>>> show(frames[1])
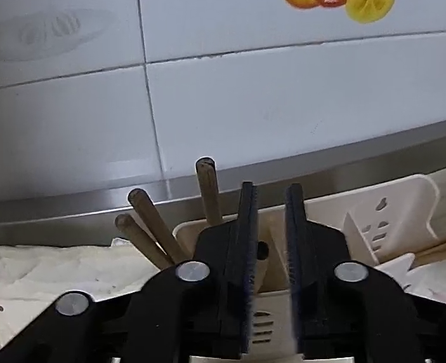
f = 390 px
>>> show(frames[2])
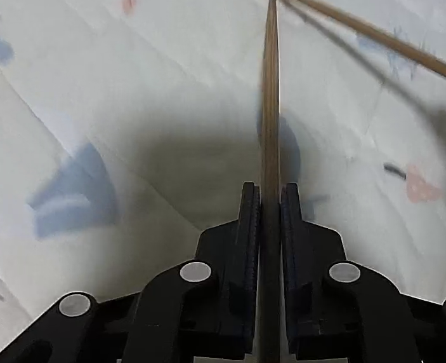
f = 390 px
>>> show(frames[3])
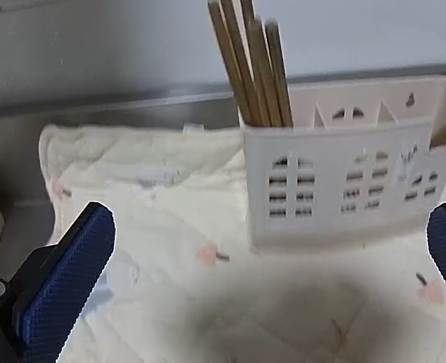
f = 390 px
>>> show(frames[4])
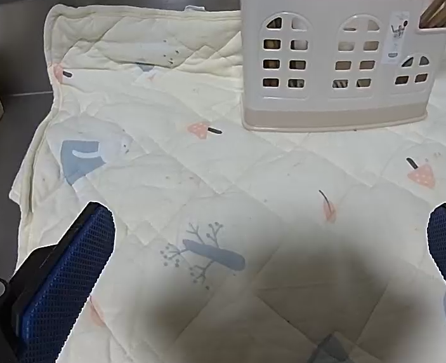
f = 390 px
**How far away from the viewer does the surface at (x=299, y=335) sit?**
Approximately 23.3 centimeters.

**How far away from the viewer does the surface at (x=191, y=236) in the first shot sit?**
26.2 centimeters, roughly.

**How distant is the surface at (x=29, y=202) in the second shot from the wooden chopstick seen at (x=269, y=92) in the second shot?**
Best guess: 12.4 centimeters.

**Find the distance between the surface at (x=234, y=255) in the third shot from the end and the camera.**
Close to 9.0 centimeters.

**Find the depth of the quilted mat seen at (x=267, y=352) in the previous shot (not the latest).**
29.2 centimeters or so.

